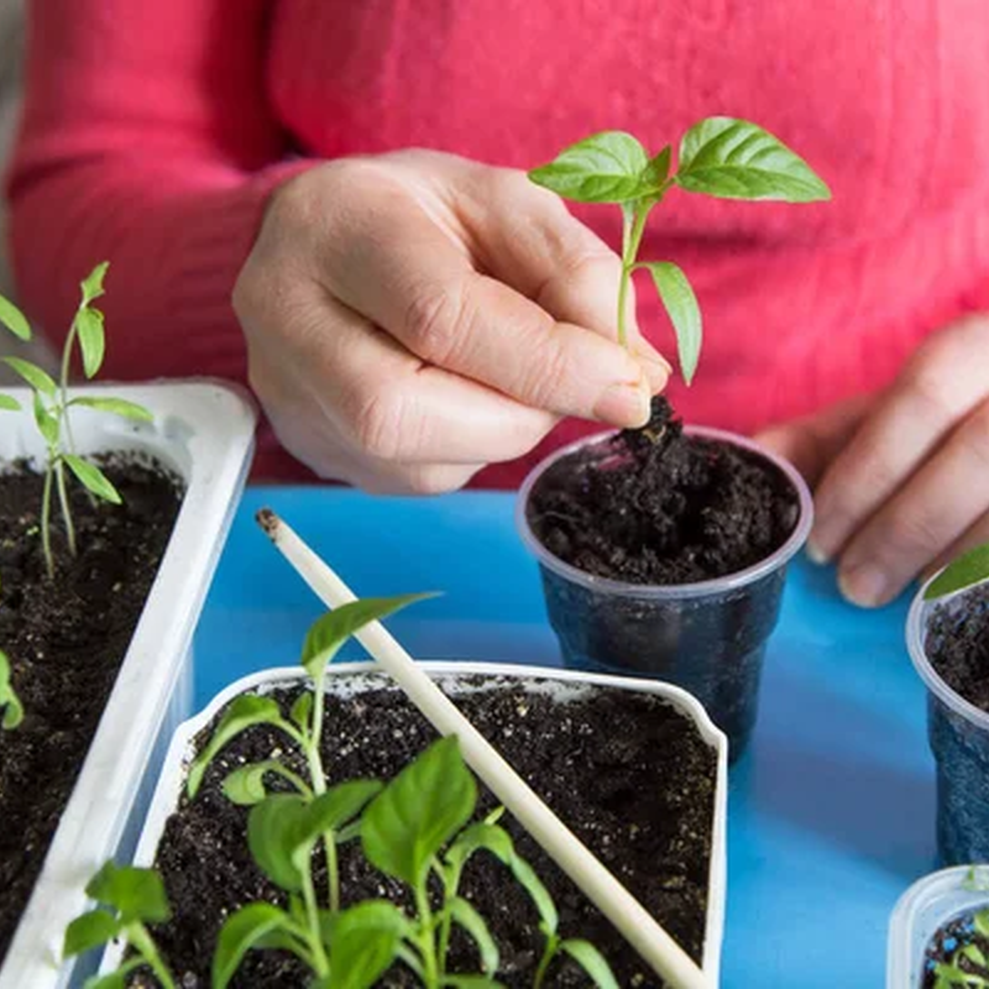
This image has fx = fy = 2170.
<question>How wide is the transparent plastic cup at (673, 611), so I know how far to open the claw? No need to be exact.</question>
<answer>69 mm.</answer>
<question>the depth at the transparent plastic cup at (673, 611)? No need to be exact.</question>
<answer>538 mm.</answer>
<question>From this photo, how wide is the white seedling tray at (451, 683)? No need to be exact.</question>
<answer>133 mm.</answer>
